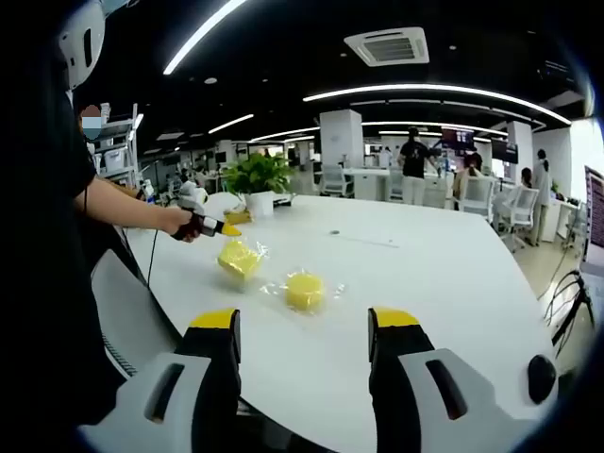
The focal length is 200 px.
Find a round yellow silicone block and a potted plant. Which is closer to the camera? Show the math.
Round yellow silicone block: at (305, 293), depth ≈ 35.8 cm
Potted plant: at (259, 176), depth ≈ 90.1 cm
Comparison: 35.8 < 90.1
Closer: round yellow silicone block
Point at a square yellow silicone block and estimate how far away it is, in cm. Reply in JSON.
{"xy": [238, 260], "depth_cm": 44.0}
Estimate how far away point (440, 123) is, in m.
4.647
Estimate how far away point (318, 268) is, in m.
0.509
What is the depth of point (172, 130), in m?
4.535
